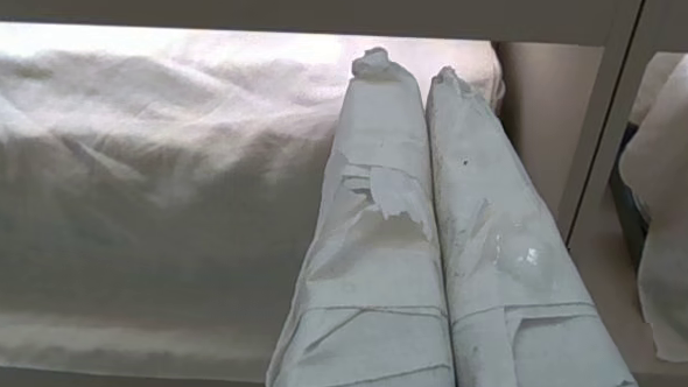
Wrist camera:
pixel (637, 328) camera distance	81.1cm.
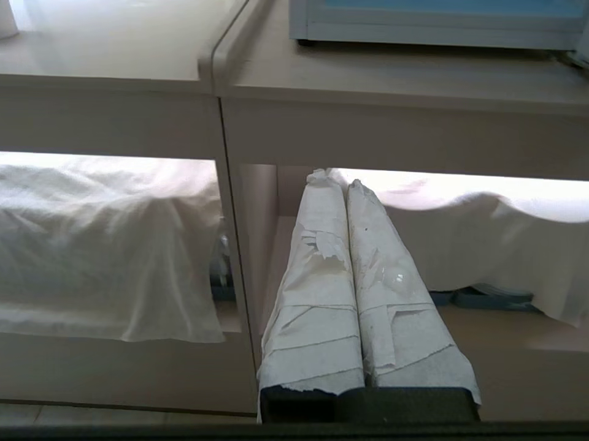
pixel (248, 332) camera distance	76.1cm.
